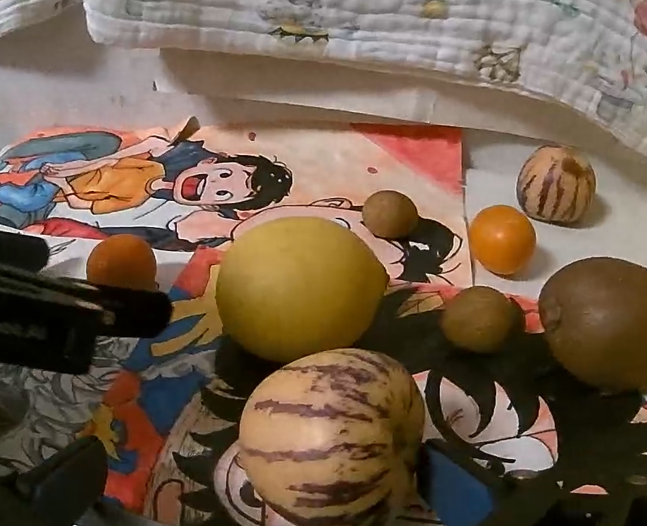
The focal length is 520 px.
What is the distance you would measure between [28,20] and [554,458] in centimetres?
43.0

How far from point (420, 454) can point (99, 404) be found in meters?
0.12

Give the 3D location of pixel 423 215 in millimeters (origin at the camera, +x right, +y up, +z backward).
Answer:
(59, 28, -307)

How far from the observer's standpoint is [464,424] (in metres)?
0.17

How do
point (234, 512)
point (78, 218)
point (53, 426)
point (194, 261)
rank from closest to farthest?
point (234, 512), point (53, 426), point (194, 261), point (78, 218)

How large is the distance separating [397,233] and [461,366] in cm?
9.8

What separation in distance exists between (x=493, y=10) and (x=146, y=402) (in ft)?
0.94

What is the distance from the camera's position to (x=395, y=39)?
1.013ft

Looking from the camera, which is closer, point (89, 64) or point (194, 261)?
point (194, 261)

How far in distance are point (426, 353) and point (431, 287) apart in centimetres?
4.7

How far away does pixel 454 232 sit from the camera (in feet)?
0.95

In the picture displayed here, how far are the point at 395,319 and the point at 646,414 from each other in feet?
0.38

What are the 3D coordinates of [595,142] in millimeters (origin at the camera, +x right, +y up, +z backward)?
(191, 87, -328)

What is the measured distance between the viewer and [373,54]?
31.1 cm

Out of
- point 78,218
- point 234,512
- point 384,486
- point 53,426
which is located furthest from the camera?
point 78,218

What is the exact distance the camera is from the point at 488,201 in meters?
0.32

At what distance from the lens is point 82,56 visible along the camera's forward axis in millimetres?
378

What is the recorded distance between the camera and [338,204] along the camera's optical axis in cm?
31.8

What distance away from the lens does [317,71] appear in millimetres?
335

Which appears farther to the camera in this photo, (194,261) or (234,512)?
(194,261)

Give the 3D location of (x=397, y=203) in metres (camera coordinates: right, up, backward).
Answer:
(0.039, 0.032, -0.276)

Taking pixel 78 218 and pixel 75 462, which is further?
pixel 78 218

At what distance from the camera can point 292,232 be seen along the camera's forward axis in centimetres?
19.0
